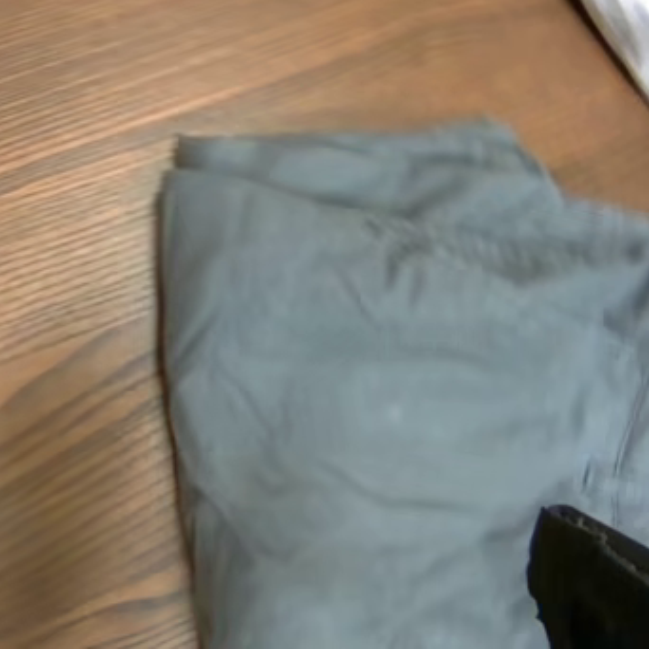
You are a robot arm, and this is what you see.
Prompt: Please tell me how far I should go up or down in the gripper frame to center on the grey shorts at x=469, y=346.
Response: Down 3.6 inches

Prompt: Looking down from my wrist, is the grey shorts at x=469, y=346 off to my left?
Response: No

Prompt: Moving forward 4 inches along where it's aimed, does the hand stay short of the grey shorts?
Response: Yes

